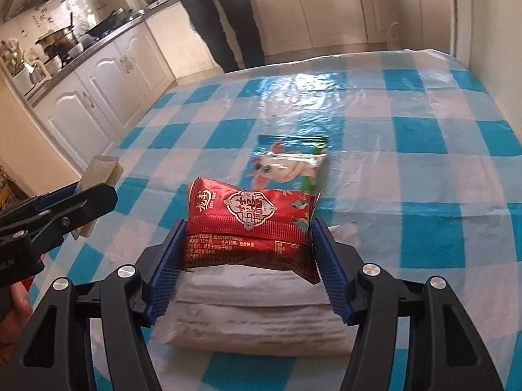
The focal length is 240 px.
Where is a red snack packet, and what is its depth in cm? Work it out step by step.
Location: (234, 225)
Edges: (187, 222), (309, 237)
Apparent size = √((309 − 187)² + (237 − 222)²) = 123 px
True size ≈ 5.9 cm
Depth = focal length × true size ÷ apparent size = 240 × 5.9 ÷ 123 = 11.5 cm
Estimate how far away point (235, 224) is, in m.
0.11
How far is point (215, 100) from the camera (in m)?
0.38
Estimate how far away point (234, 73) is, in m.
0.43
